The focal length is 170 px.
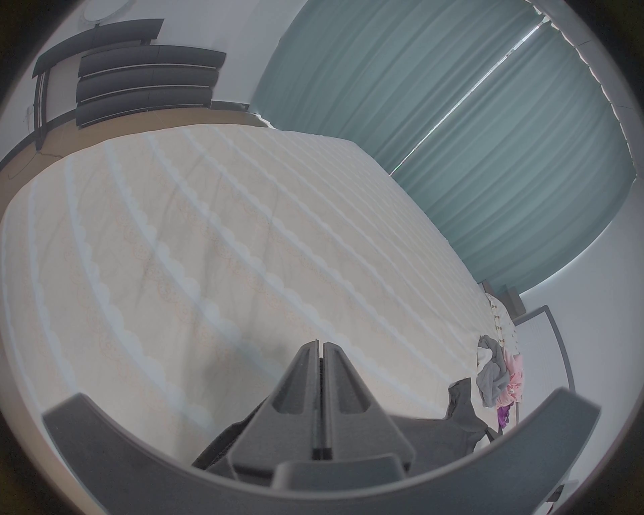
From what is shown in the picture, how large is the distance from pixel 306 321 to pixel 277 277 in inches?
2.53

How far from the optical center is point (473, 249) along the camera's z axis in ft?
3.863

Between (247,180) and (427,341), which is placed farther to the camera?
(427,341)

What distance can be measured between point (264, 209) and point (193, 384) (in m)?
0.240

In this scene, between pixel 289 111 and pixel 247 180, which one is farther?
pixel 289 111

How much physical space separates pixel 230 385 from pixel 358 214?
0.404 meters

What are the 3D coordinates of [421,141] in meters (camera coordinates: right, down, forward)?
(0.724, -0.844, 1.007)

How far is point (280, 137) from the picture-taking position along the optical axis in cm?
44.5

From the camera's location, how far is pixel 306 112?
127.0 cm

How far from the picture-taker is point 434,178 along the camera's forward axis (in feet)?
3.574

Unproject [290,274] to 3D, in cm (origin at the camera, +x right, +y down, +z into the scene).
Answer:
(-4.1, 2.1, 22.3)

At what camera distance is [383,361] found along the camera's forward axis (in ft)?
0.733

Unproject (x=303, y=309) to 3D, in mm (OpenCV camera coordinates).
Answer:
(-23, 63, 204)

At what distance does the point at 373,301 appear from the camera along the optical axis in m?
0.278

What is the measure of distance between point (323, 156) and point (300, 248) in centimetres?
42.7

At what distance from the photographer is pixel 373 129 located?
3.691 ft

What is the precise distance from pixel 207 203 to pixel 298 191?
0.179 metres

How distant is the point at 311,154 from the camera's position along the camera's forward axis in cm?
49.0

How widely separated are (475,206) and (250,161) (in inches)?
59.31

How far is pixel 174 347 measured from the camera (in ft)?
0.370

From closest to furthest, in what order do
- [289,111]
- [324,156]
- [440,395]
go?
[440,395] < [324,156] < [289,111]

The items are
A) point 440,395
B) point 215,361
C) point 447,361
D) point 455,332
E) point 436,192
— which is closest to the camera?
point 215,361

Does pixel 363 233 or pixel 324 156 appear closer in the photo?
pixel 363 233
